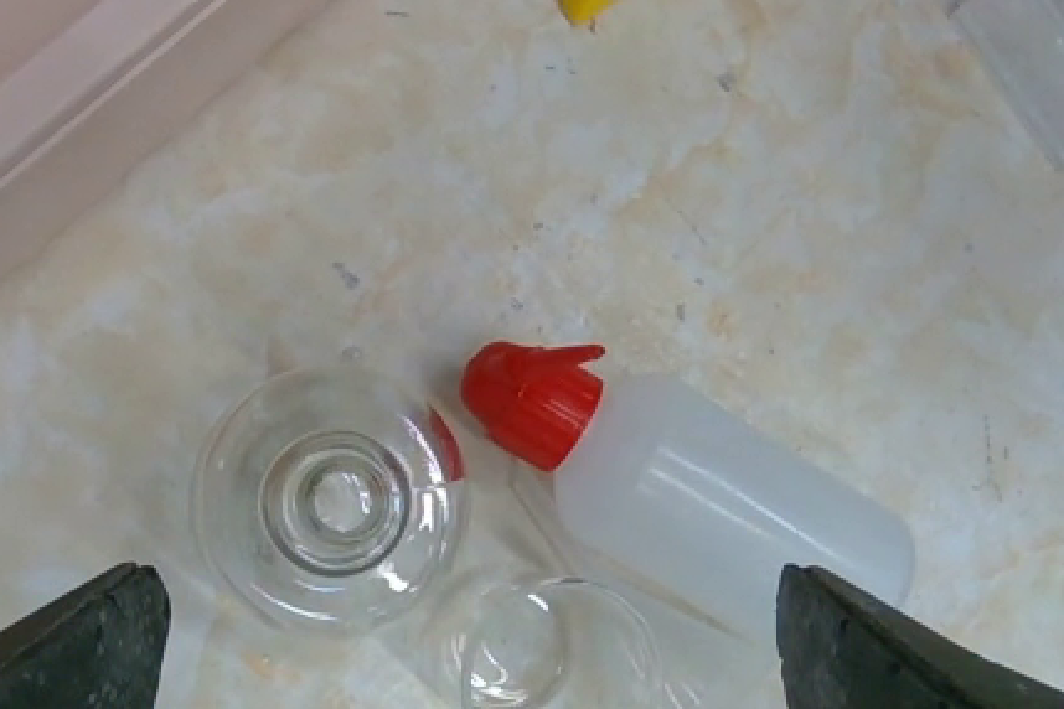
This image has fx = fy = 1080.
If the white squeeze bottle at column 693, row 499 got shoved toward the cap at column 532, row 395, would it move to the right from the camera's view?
No.
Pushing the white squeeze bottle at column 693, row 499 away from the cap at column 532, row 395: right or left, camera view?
Right.
